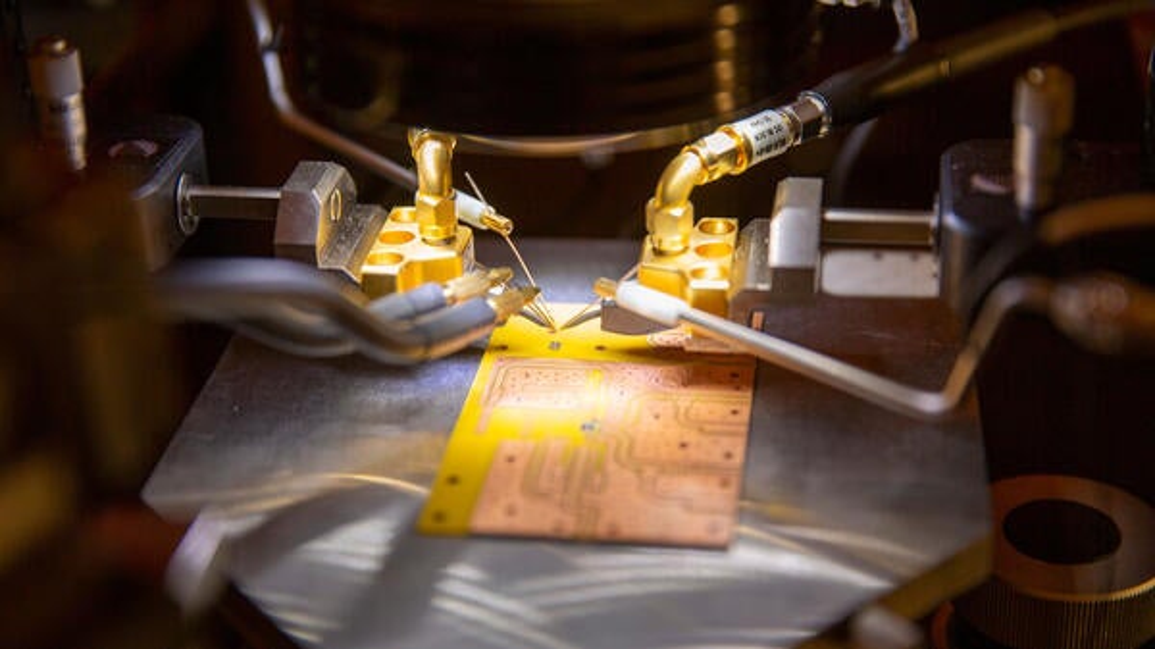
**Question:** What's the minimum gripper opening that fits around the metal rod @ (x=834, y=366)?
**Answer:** 0.5 centimetres.

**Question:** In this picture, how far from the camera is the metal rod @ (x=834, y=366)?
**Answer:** 45.9 centimetres.

